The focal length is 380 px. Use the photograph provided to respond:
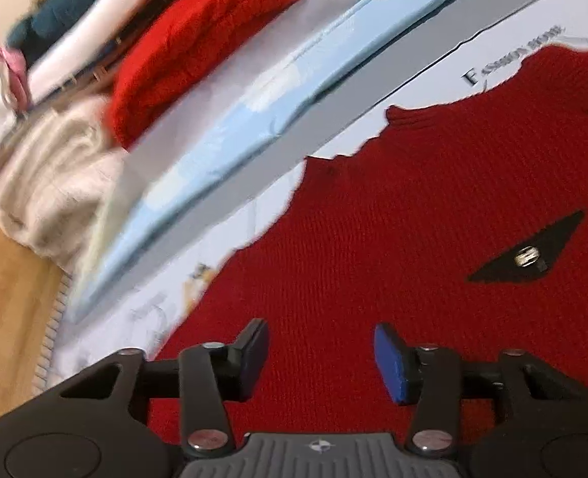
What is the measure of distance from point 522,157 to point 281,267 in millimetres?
234

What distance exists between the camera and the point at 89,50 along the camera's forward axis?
27.84 inches

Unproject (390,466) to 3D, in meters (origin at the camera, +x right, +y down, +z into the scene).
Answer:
(0.014, 0.035, 0.050)

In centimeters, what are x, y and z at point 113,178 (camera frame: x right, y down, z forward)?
(-41.6, -13.9, 80.5)

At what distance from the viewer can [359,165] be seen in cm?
36.1

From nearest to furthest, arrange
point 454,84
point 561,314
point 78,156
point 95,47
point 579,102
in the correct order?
point 561,314
point 579,102
point 454,84
point 95,47
point 78,156

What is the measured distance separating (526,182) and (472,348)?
0.393ft

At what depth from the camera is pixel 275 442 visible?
0.057m

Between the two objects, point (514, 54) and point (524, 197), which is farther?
point (514, 54)

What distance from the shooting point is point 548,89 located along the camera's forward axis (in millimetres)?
232

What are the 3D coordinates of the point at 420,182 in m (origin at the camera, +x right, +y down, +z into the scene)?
(0.101, -0.046, 0.295)

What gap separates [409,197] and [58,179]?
3.007 ft

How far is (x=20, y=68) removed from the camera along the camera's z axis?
0.772 m

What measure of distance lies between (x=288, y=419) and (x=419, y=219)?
0.182 m

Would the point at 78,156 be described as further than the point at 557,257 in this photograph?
Yes

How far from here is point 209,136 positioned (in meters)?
0.700

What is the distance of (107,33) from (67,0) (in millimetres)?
237

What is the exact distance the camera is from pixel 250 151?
1.943ft

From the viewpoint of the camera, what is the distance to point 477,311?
213mm

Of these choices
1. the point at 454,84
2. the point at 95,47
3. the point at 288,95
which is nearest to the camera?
the point at 454,84

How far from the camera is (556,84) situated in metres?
0.226

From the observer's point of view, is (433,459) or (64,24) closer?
(433,459)

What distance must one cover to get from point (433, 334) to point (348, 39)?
0.479 m
